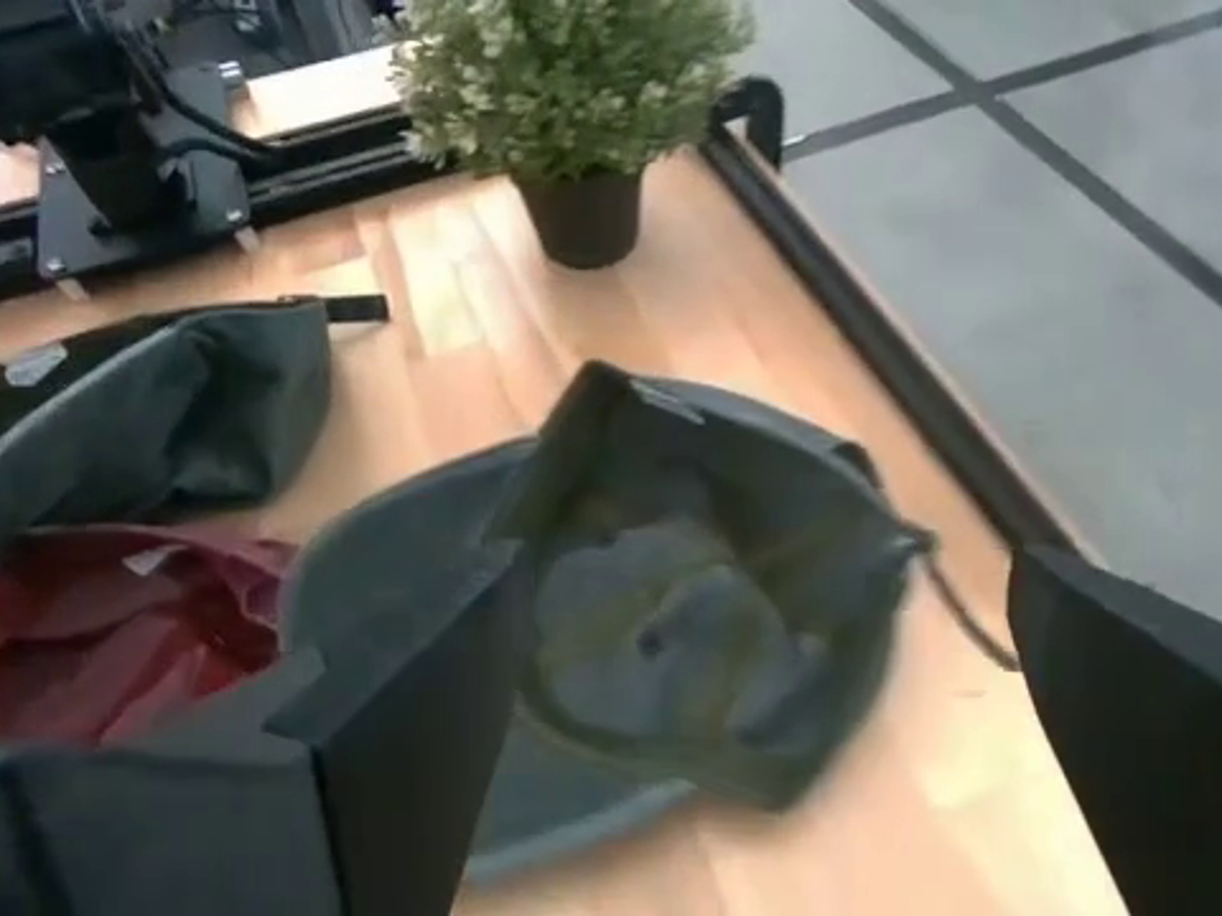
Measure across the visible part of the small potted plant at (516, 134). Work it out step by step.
Actual span ≈ 14.7 cm
Endpoints: (408, 134), (703, 134)
Span in the image = 703 − 408 = 295 px
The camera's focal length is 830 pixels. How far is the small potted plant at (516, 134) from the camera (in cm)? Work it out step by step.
Distance = focal length × actual span ÷ span in the image = 830 × 14.7 ÷ 295 = 41.4 cm
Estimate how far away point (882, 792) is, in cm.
34.1
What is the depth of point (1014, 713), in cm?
35.8
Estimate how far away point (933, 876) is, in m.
0.322
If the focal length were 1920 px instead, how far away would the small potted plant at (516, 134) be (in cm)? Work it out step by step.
Distance = focal length × actual span ÷ span in the image = 1920 × 14.7 ÷ 295 = 95.7 cm
